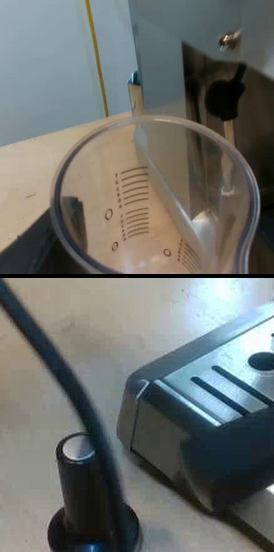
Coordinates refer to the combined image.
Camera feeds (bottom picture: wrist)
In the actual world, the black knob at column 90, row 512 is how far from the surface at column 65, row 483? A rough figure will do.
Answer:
21 mm
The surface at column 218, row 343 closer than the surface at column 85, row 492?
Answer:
No
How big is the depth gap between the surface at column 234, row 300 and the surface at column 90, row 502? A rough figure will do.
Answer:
217 mm
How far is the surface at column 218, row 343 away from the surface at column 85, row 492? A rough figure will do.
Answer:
137 mm
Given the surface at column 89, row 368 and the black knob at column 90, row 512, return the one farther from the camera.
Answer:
The surface at column 89, row 368
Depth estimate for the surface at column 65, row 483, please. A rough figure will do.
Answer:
378 mm
